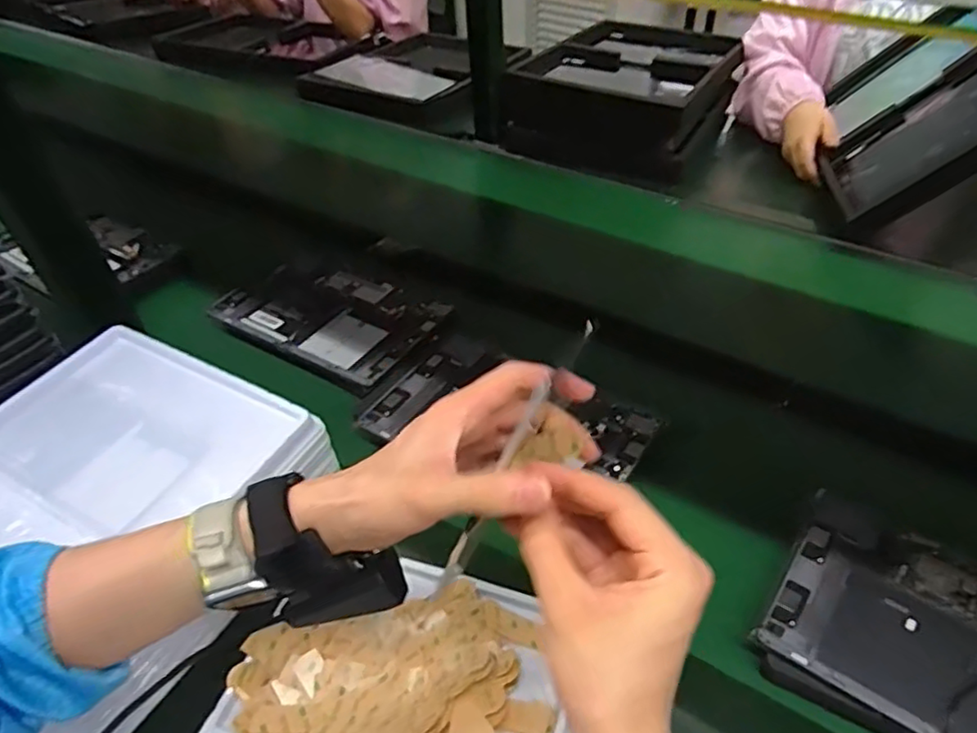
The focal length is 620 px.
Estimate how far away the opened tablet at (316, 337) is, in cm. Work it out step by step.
Endpoints: (212, 315), (450, 307)
Physical size ≈ 27.7 cm
Size in the image = sqrt((450 - 212)^2 + (315 - 307)^2) = 238 px
Depth = focal length * physical size / size in the image = 620 * 27.7 / 238 = 72.2 cm
